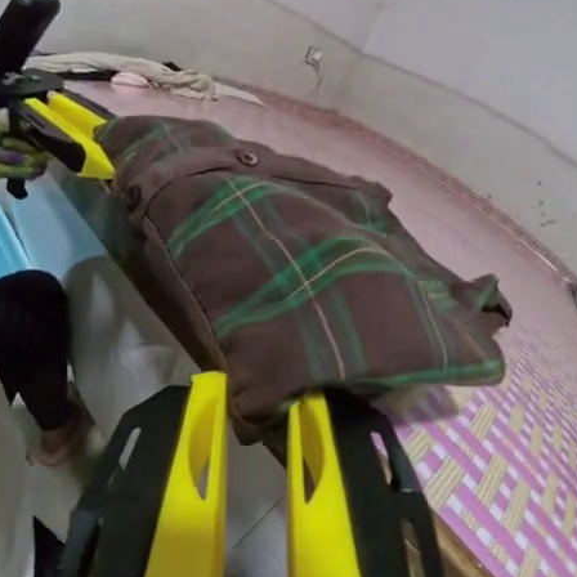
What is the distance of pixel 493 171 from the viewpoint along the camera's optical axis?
172.7cm

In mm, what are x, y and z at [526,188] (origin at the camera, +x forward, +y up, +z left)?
(1620, 556, -1182)

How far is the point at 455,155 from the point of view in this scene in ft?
6.112

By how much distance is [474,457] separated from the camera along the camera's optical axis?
0.692 ft

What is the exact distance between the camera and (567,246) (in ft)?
4.953

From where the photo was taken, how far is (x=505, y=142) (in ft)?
5.422

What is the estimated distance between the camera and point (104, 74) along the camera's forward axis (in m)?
1.023

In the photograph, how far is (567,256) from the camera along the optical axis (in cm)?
151.7

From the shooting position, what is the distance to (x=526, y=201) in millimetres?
1632

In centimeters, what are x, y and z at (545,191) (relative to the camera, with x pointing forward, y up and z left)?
(155.3, 54.3, -125.6)

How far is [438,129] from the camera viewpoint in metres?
1.899

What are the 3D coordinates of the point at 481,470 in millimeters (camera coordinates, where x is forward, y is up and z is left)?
(203, -114, -133)
